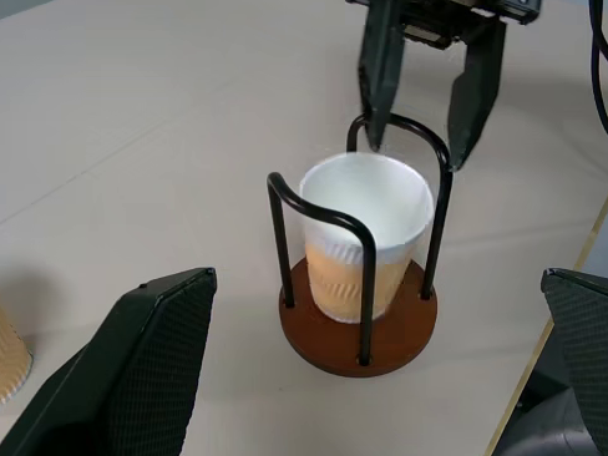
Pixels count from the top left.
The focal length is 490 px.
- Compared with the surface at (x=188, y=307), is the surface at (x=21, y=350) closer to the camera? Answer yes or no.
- No
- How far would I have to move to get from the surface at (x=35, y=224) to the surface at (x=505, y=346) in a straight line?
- 36.6 centimeters
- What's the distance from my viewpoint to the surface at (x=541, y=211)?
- 37.8 centimeters
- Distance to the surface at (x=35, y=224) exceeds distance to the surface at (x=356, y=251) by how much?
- 16.3 centimeters
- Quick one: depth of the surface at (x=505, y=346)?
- 29.9 centimeters
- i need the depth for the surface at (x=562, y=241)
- 35.6 centimeters
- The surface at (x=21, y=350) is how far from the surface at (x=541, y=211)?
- 37.6 centimeters
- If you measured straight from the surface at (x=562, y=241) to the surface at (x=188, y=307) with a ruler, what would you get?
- 34.3 centimeters
